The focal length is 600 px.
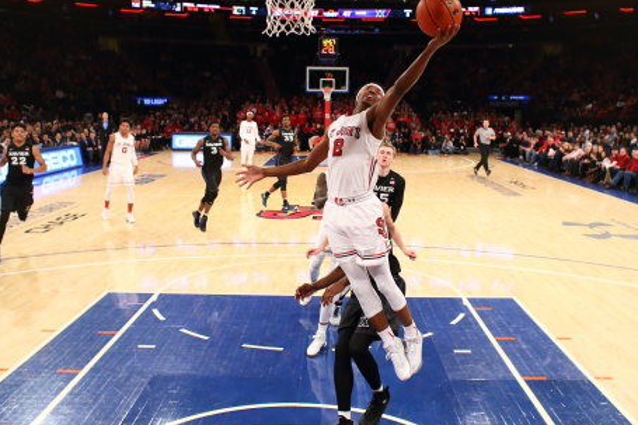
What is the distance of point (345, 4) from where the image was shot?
33.2 metres

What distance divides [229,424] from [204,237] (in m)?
6.25

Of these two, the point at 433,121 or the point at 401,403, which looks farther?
the point at 433,121

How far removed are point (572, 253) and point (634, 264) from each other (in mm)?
928

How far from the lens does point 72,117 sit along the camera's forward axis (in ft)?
98.9

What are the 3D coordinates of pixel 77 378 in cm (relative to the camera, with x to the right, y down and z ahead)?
(-198, 136, 501)

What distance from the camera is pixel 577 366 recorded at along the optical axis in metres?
5.29

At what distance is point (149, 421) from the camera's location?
4368 mm

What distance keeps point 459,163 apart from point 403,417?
20.9 m

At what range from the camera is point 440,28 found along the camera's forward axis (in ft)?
11.2

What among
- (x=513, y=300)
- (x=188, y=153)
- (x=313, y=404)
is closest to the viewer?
(x=313, y=404)

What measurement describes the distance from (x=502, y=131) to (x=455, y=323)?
87.2 ft

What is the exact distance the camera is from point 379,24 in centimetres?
3522

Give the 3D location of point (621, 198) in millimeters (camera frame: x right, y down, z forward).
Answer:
(7962, -369, 15479)

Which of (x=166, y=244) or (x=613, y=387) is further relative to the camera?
(x=166, y=244)

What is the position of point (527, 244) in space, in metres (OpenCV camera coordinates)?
(3.56, 0.55, 10.10)

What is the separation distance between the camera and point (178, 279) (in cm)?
785

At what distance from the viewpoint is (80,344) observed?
5701 millimetres

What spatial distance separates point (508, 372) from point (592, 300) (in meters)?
2.64

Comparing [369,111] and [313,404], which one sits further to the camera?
[313,404]

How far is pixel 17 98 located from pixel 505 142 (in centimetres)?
2406

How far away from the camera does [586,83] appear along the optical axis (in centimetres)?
3276

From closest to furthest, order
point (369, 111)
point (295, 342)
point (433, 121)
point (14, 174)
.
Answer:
point (369, 111) → point (295, 342) → point (14, 174) → point (433, 121)
